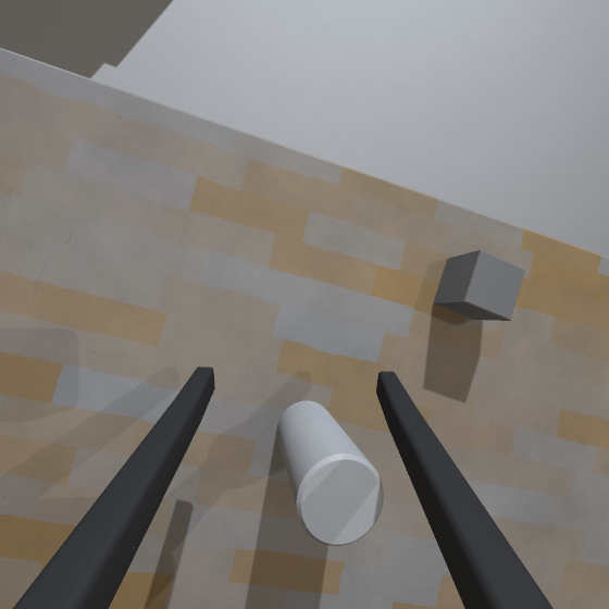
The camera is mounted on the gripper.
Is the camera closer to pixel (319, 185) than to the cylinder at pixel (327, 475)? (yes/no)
No.
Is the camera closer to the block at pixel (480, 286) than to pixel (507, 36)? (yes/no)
Yes.
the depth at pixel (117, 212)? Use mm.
I'd estimate 169 mm.
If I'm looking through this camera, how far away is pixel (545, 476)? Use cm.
Around 21.0 cm.
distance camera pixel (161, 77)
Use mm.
Approximately 963 mm.
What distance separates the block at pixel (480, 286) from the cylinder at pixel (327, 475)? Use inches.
I'd say 4.9 in.
